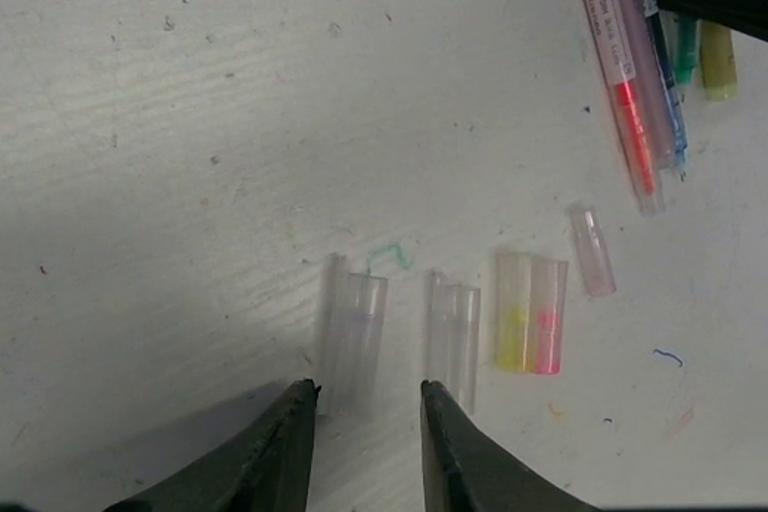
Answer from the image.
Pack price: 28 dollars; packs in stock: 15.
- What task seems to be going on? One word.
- Sorting
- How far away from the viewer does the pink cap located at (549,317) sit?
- From the viewpoint of this photo, the pink cap located at (549,317) is 20.3 cm away.
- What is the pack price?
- 28 dollars
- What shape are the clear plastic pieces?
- Long, narrow tubes
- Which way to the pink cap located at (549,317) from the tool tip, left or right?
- Horizontally, the pink cap located at (549,317) is offset from the gripper to the right.
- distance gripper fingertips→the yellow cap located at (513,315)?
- Right now, the yellow cap located at (513,315) is 6.7 cm from the gripper tips.
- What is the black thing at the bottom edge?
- It is the gripper's pair of dark fingers.
